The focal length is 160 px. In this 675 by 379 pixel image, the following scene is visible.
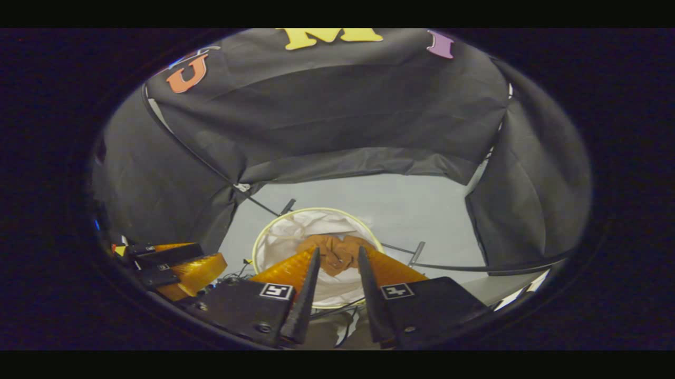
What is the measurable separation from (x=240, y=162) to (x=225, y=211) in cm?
57.9

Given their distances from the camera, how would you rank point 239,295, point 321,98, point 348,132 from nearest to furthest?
point 239,295
point 321,98
point 348,132

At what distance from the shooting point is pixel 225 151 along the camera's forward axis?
2.076ft

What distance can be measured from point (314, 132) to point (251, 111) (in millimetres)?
365

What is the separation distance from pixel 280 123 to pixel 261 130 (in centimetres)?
10.6

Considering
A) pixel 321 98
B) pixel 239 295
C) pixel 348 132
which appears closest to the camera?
pixel 239 295

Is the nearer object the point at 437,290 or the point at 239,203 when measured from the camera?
the point at 437,290

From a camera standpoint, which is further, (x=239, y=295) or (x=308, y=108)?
(x=308, y=108)

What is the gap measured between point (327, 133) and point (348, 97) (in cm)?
27.5

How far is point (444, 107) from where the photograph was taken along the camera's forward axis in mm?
468

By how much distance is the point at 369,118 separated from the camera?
0.719 metres

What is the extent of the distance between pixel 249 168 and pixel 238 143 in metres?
0.234

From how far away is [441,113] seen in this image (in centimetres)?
52.3

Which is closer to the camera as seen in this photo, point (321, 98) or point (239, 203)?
point (321, 98)

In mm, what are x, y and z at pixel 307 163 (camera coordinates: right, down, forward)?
(-184, -270, 943)

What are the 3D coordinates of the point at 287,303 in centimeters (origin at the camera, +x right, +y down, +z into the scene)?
(-2.6, 6.1, 6.3)

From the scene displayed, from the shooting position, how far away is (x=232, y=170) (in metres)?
0.780

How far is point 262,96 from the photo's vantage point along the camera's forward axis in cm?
45.7

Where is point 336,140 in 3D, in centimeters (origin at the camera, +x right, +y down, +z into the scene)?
(-0.9, -40.4, 86.4)

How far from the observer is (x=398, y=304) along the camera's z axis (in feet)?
0.195

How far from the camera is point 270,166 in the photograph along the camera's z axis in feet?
2.921

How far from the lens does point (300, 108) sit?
1.943ft

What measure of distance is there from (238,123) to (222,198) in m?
0.696
